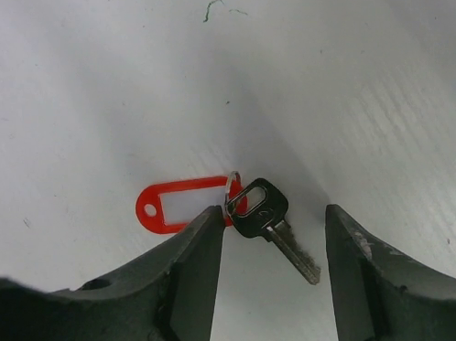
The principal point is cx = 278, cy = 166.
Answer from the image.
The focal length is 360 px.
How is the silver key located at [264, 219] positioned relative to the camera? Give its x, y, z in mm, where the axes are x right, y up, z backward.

-6, -22, -148

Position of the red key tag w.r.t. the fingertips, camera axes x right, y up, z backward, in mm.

-39, 7, -2

